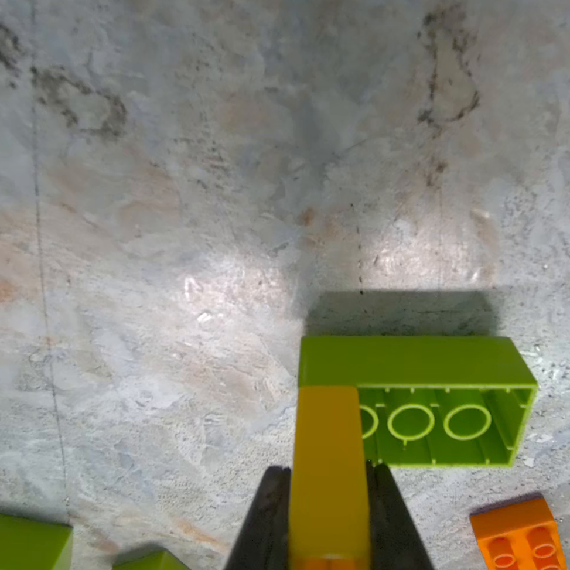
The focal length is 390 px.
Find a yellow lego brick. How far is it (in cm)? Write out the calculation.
Location: (328, 522)
Edge pixels: (290, 501), (368, 501)
Apparent size = 368 - 290 = 78 px
True size: about 1.5 cm
Distance from the camera = focal length * true size / apparent size = 390 * 1.5 / 78 = 7.5 cm
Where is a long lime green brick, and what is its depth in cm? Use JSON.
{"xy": [445, 391], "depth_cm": 11.2}
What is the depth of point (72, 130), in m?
0.098
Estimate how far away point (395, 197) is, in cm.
10.8
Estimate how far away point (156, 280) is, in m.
0.117
